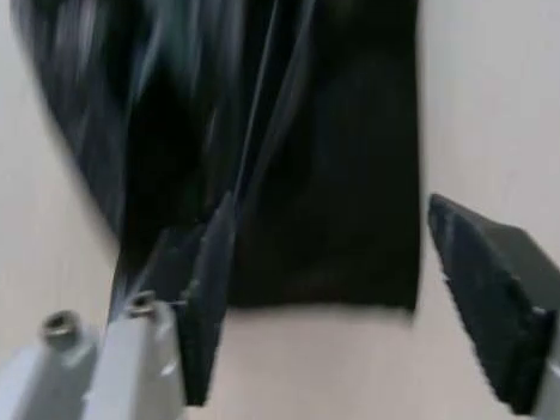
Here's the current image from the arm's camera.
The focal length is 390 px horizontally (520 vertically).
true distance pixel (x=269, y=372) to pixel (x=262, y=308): 0.054 meters.
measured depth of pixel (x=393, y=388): 0.363 meters.
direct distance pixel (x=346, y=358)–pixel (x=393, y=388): 0.048 meters.
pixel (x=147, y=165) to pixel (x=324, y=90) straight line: 0.156 meters.
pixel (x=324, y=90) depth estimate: 0.295 meters.
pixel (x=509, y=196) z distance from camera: 0.297 meters.
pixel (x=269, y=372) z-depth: 0.395 meters.
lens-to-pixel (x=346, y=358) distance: 0.370 meters.
